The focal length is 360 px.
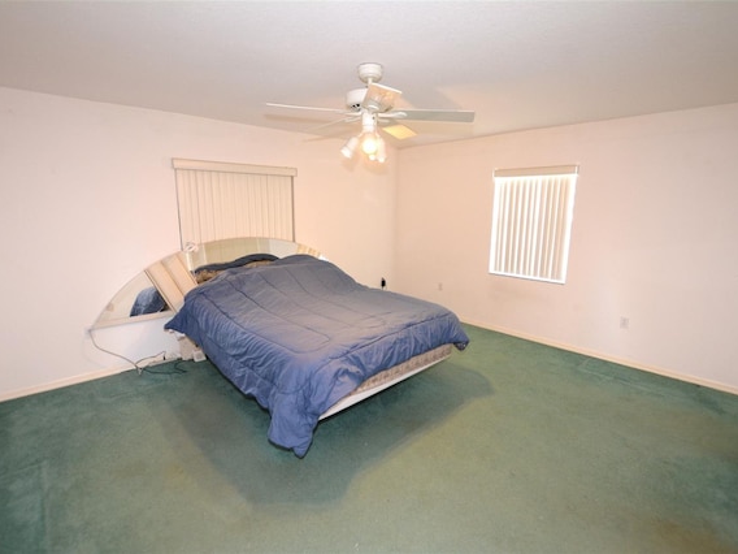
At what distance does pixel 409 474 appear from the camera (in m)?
2.10

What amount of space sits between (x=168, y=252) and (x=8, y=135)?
136cm

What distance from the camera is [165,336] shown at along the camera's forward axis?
3543 millimetres

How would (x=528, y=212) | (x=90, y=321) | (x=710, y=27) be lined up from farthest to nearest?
(x=528, y=212)
(x=90, y=321)
(x=710, y=27)

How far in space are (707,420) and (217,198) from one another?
4608 mm

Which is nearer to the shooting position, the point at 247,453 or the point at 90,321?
the point at 247,453

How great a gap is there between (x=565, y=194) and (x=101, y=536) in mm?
4511

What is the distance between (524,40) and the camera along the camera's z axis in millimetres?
1837

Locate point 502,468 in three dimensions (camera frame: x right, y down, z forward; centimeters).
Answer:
(80, 115, 215)

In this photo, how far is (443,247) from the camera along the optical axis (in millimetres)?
4968

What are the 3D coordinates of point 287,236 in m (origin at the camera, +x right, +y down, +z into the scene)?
(-0.97, -0.49, 4.29)

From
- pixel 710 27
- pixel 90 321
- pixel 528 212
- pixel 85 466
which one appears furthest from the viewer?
pixel 528 212

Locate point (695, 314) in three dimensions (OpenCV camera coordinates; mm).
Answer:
(2894, 326, 3159)

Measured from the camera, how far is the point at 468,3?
151cm

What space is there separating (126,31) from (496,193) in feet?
12.4

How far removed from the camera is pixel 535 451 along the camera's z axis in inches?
90.6

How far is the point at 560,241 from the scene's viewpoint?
3.93 meters

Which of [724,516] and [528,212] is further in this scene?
[528,212]

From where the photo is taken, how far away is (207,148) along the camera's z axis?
11.6 ft

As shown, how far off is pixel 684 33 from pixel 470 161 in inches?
111

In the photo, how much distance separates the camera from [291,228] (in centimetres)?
432

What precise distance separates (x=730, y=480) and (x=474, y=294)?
2888mm

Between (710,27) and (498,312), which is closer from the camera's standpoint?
(710,27)
